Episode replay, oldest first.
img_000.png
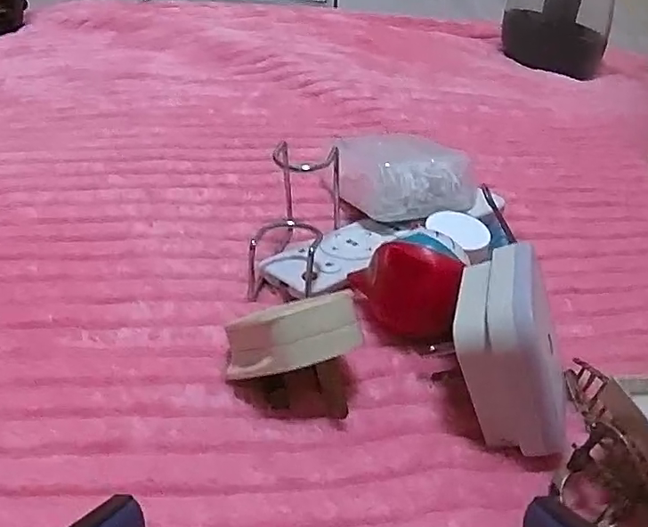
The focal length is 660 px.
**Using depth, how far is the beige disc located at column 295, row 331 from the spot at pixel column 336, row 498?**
Roughly 5.6 centimetres.

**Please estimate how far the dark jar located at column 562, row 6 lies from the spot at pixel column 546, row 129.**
~26.8 centimetres

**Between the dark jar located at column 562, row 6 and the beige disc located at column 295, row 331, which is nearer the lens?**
It's the beige disc.

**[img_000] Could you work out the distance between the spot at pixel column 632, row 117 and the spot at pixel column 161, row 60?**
Close to 42.9 centimetres.

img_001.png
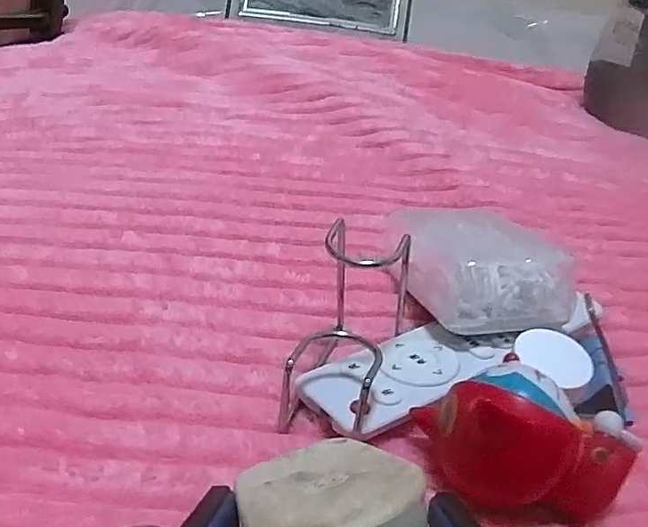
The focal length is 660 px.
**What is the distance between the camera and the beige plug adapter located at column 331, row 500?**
Depth: 13.7 centimetres.

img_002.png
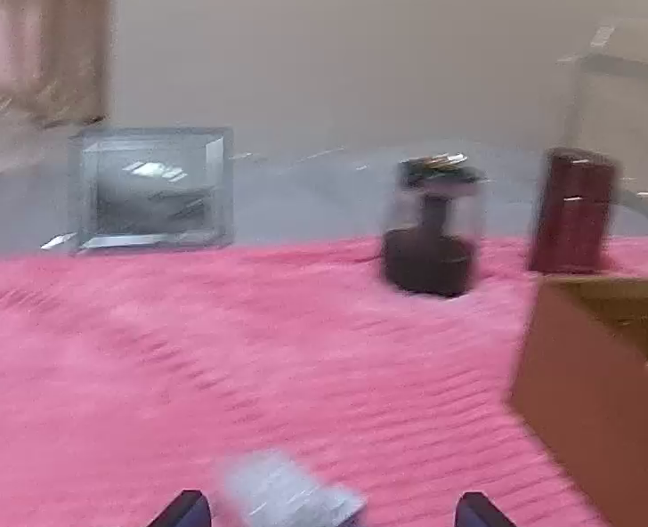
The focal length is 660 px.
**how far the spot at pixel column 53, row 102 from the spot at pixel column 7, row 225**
About 111.2 centimetres.

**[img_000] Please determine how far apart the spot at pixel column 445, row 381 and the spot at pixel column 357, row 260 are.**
Roughly 7.6 centimetres in a straight line.

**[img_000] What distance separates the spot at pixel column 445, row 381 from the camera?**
Approximately 24.9 centimetres.

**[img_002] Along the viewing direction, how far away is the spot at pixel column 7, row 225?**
Approximately 95.9 centimetres.

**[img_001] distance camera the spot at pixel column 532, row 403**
Roughly 17.9 centimetres from the viewpoint.

